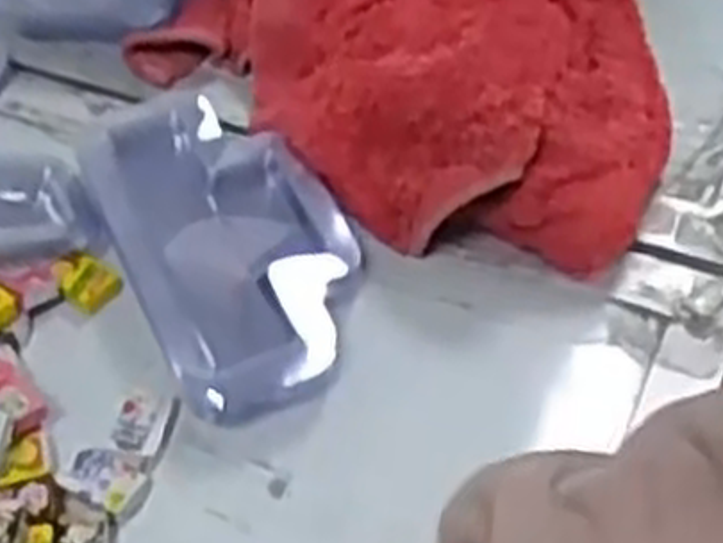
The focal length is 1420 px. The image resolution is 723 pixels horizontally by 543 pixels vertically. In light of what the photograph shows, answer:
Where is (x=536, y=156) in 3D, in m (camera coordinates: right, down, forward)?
(0.061, -0.040, 0.493)

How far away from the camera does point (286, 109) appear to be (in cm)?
53.4

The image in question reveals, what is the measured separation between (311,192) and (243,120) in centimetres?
6.4

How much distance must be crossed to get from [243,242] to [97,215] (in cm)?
5.6

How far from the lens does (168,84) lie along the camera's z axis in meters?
0.580

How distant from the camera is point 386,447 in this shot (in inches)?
18.86

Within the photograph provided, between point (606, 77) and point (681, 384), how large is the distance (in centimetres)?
12.7

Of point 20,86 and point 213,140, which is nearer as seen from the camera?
point 213,140

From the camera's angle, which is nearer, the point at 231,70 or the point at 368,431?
the point at 368,431

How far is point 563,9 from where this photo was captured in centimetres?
56.5

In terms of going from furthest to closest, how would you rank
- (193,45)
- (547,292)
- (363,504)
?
(193,45), (547,292), (363,504)

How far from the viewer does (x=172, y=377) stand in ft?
1.592

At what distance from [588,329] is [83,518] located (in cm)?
18.6

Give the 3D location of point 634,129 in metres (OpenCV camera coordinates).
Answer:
(0.104, -0.054, 0.534)

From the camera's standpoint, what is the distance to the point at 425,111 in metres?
0.509

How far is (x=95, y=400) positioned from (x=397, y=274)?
116 mm

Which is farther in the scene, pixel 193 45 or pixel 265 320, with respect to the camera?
pixel 193 45

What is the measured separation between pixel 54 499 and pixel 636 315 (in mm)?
210

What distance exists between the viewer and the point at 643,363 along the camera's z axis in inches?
19.52

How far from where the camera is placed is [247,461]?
47.2cm

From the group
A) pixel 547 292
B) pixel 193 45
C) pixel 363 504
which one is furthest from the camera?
pixel 193 45

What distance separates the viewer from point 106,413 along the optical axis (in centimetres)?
48.4

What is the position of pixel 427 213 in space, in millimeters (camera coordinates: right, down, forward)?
(23, -21, 501)
